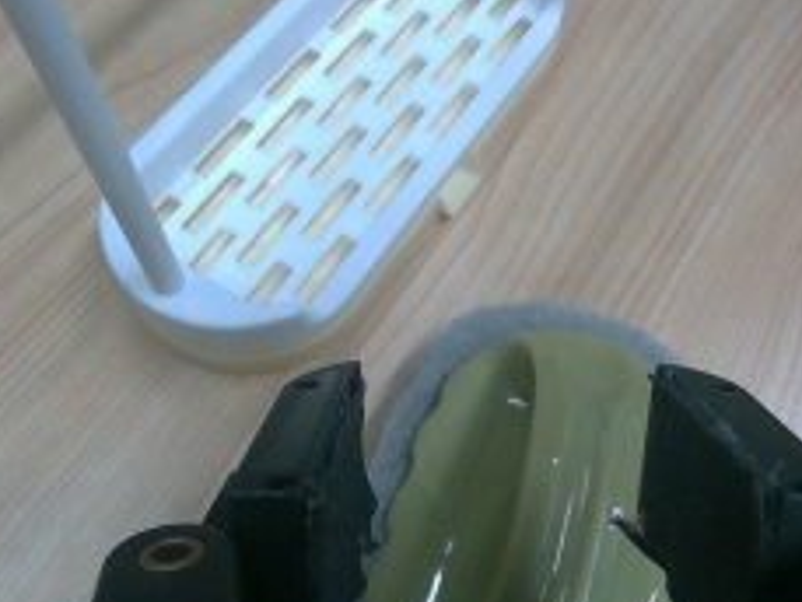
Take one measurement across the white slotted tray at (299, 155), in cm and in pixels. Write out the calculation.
Real size ~ 6.8 cm
Opposite edges: (233, 51), (423, 211)
Size in the image = sqrt((423 - 233)**2 + (211 - 51)**2) = 248 px
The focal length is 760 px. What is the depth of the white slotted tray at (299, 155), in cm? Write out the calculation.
Distance = focal length * real size / size in the image = 760 * 6.8 / 248 = 20.8 cm
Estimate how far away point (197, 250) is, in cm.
19.6
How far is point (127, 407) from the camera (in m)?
0.194
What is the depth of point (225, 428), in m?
0.194
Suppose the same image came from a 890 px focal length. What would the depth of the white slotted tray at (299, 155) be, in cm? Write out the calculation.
Distance = focal length * real size / size in the image = 890 * 6.8 / 248 = 24.4 cm
